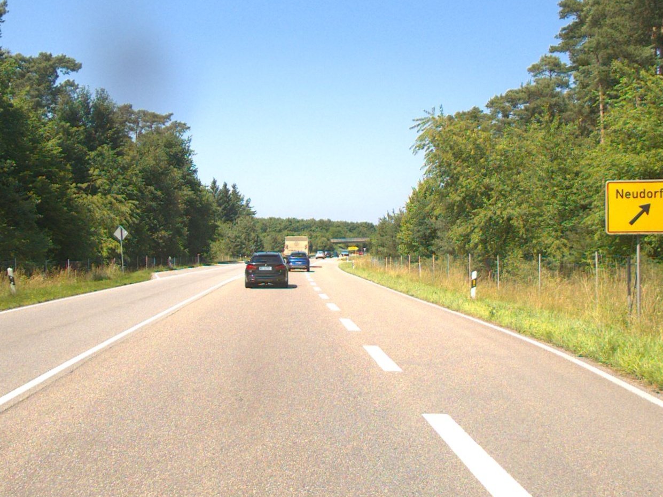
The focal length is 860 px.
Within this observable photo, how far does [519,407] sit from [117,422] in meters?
3.89

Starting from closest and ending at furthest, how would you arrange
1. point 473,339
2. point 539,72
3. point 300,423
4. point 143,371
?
point 300,423, point 143,371, point 473,339, point 539,72

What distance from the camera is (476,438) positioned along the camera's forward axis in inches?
283

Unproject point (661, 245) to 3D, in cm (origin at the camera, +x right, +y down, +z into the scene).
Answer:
(1549, -11, 4139)

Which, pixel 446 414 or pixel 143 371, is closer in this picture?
pixel 446 414

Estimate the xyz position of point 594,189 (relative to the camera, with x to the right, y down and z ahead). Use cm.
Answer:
(1513, -323, 5055)

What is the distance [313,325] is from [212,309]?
18.0 feet

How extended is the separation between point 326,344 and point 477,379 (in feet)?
13.7

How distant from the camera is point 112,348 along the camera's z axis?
43.5 ft

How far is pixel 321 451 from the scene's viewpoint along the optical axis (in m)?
6.66

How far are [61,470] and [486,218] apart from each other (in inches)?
1423

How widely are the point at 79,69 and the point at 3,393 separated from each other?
72958 mm

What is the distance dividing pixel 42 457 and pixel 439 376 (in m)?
5.68

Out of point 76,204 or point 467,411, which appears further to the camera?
point 76,204

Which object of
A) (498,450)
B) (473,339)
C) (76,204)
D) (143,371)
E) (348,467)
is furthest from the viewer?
(76,204)

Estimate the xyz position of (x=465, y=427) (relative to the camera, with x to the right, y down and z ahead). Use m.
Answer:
(1.18, 1.51, 7.65)

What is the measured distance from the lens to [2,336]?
1490 cm

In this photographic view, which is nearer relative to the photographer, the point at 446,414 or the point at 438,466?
the point at 438,466

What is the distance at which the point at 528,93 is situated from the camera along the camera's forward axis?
243 feet

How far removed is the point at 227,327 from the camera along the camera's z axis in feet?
56.4

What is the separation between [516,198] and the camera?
4029cm

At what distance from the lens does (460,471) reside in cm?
607

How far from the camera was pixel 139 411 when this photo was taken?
8207 mm
